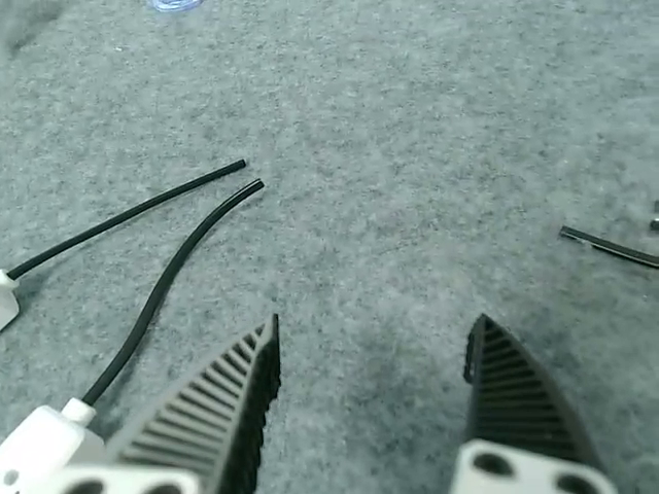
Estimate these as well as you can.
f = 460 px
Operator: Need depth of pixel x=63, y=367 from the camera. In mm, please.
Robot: 210
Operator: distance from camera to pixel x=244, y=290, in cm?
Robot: 21.3
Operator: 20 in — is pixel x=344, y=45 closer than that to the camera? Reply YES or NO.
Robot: YES.
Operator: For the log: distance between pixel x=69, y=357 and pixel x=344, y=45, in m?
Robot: 0.240
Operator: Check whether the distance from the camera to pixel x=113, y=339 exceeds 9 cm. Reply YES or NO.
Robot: YES.
